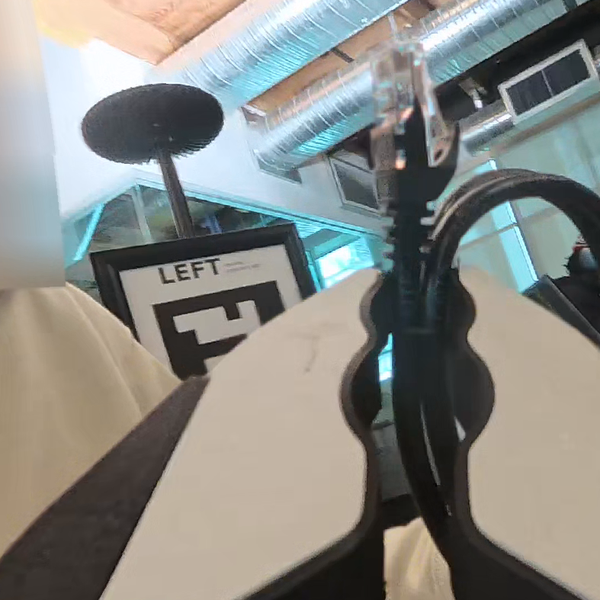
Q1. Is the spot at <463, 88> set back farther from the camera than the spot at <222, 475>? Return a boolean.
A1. True

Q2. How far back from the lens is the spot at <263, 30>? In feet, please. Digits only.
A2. 10.6

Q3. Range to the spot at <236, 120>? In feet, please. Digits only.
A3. 13.9

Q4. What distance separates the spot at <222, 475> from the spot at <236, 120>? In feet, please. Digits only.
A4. 14.2

